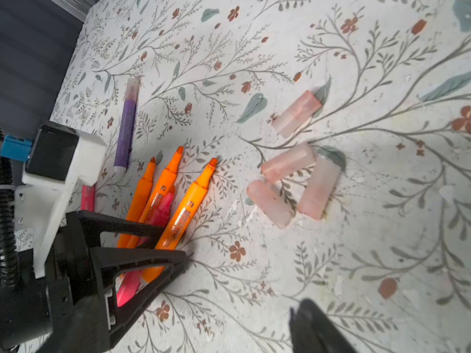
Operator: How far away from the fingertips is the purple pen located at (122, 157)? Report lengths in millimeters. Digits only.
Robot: 316
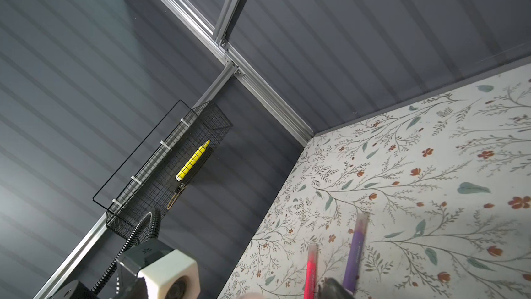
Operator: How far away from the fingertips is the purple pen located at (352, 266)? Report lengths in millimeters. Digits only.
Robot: 306
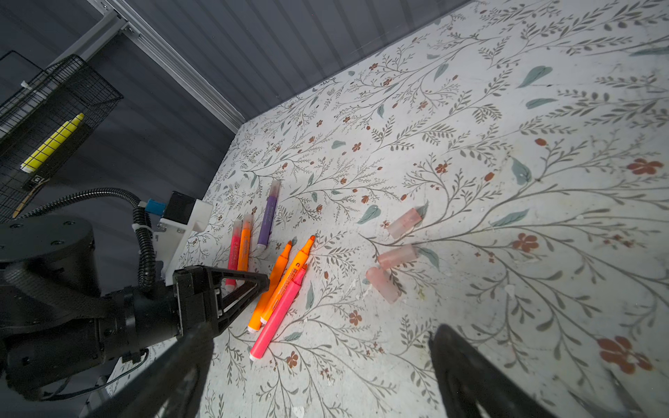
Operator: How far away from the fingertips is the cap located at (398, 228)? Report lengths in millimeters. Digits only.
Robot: 175
